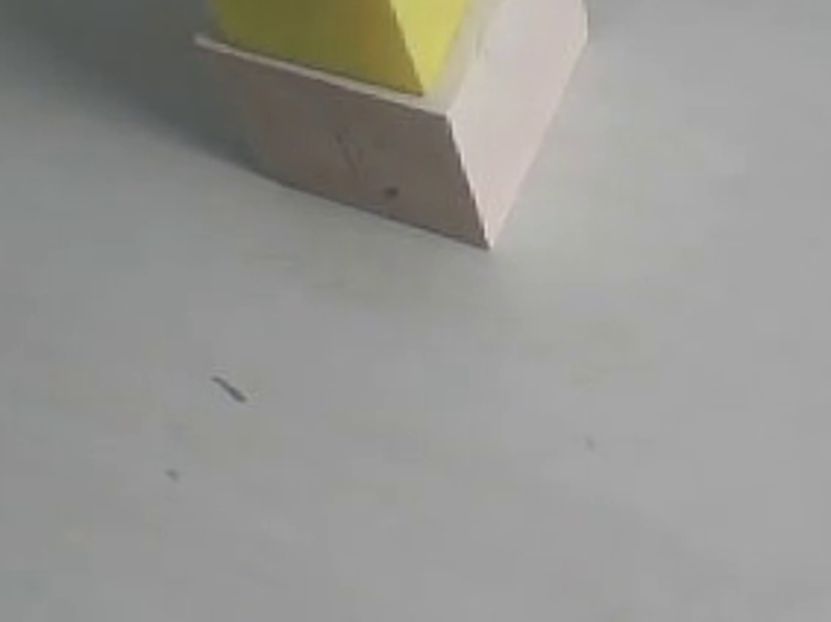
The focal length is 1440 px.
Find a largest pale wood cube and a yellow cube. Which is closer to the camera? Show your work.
Largest pale wood cube: at (441, 162), depth ≈ 40.6 cm
Yellow cube: at (362, 7), depth ≈ 35.1 cm
Compare the depths: 35.1 < 40.6
Answer: yellow cube
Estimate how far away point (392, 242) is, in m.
0.46
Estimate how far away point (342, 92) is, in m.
0.39
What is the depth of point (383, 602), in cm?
42.5
